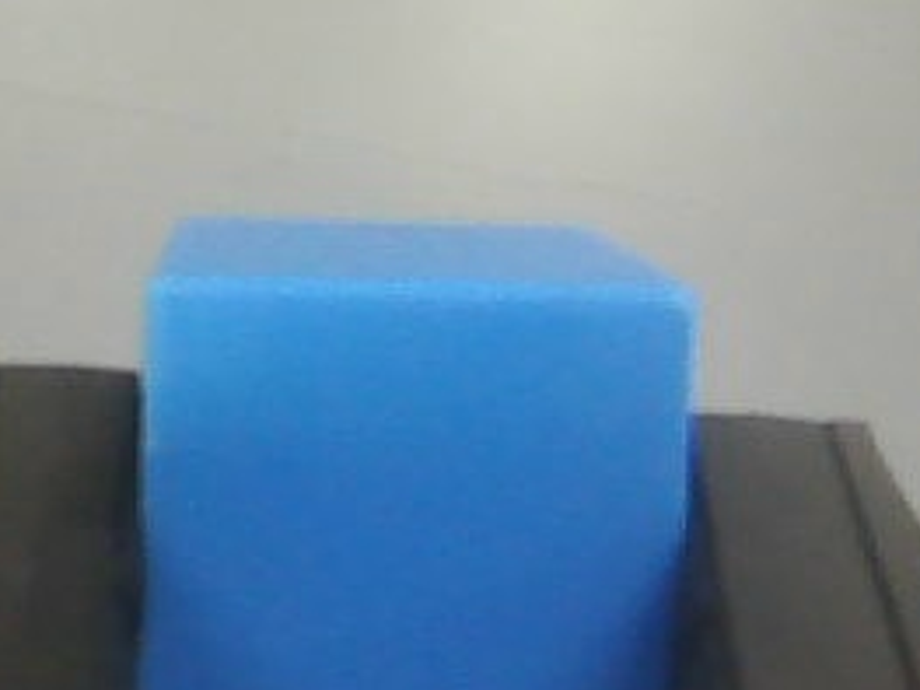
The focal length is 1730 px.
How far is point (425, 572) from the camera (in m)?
0.11
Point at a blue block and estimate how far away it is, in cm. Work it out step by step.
Position in the image: (418, 457)
Opposite edges: (143, 522), (682, 529)
Span in the image = sqrt((682 - 143)^2 + (529 - 522)^2) = 539 px
Real span: about 3.6 cm
Distance = focal length * real span / span in the image = 1730 * 3.6 / 539 = 11.6 cm
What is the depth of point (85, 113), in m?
1.60
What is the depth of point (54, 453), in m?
0.11
